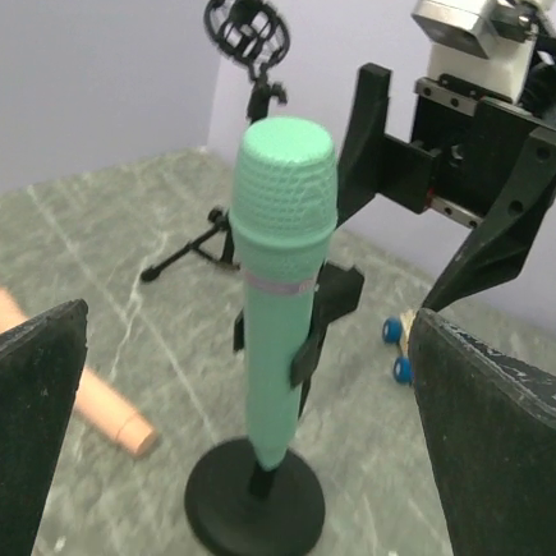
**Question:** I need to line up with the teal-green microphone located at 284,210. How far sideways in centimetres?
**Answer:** Close to 1.1 centimetres to the right.

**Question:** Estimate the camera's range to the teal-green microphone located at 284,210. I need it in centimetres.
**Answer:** Maybe 21.0 centimetres.

